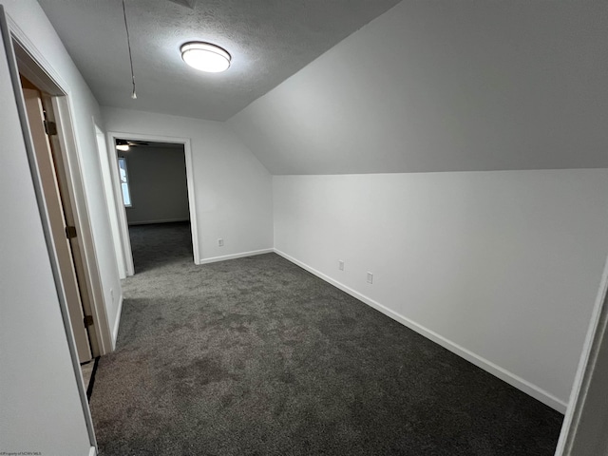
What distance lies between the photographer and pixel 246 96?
2654mm

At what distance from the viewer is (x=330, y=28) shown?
1.44 m

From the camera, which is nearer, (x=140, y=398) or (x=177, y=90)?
(x=140, y=398)

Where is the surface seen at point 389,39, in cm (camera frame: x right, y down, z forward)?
(48, -106, 138)

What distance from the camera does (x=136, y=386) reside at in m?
1.71

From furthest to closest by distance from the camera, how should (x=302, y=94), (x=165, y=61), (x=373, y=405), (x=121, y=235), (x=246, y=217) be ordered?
(x=246, y=217) → (x=121, y=235) → (x=302, y=94) → (x=165, y=61) → (x=373, y=405)

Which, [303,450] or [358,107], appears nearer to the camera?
[303,450]

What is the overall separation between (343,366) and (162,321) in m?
1.81

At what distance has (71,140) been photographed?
1.67 metres

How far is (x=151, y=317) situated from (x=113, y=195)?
1.88 metres

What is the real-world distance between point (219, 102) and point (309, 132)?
3.66 ft

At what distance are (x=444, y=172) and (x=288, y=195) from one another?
8.45ft

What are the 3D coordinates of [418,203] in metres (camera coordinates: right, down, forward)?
(1.03, -0.22, 2.23)

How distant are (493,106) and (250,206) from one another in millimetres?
3656

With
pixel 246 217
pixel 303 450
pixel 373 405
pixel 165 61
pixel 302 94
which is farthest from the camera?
pixel 246 217

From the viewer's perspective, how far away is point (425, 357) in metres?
2.01

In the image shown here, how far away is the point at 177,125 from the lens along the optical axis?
353 cm

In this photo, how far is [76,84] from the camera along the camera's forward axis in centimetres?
191

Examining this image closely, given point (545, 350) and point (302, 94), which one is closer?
point (545, 350)

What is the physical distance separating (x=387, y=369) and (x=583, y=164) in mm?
1771

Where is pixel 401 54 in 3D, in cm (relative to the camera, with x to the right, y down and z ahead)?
(56, -100, 142)

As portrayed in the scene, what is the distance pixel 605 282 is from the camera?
42cm

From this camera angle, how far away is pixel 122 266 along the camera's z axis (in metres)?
3.51
